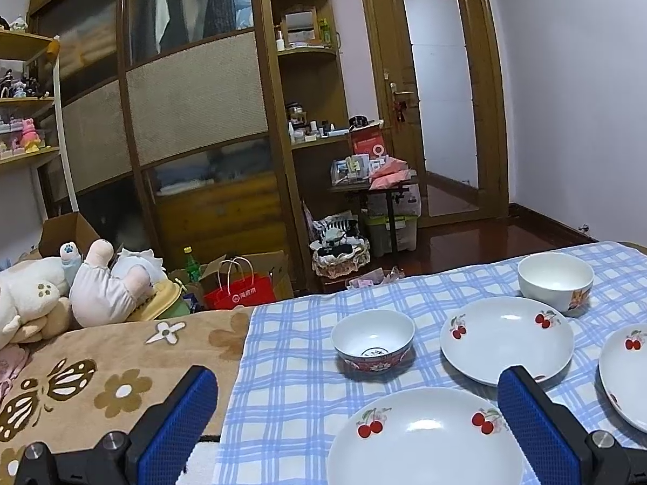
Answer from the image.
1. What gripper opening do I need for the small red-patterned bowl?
11.2 cm
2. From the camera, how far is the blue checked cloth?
38.2 cm
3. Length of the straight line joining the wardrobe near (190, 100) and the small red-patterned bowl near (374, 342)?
135.0 cm
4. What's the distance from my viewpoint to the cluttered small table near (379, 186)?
130.1 cm
